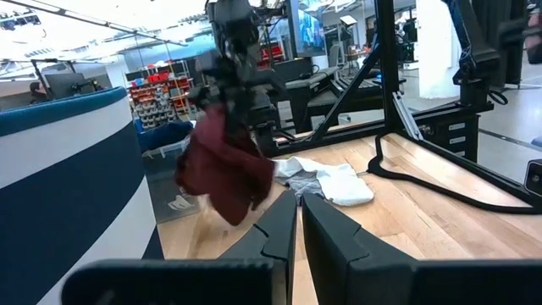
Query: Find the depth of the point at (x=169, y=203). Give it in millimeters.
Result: 639
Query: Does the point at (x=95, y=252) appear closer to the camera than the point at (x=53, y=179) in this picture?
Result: No.
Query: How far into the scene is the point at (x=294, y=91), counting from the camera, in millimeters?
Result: 1516
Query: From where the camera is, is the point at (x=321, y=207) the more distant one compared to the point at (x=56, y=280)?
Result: No.
